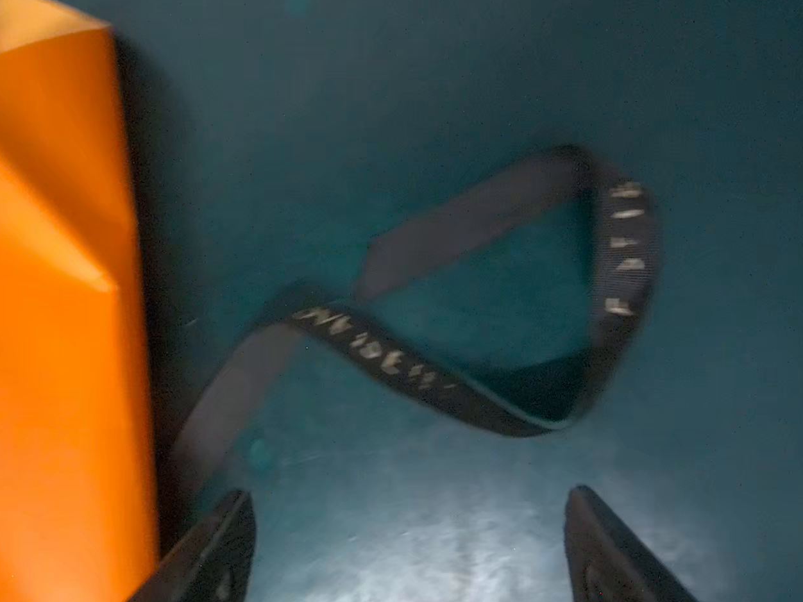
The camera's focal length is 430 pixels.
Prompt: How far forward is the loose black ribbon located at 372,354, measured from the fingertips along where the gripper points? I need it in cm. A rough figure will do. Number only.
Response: 10

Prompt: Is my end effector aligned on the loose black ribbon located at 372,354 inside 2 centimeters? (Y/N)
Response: N

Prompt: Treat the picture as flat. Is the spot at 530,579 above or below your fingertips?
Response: below

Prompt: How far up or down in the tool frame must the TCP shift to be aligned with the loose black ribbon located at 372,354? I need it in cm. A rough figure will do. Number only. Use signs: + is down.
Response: 3

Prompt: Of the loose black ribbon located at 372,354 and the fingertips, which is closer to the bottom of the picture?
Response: the fingertips

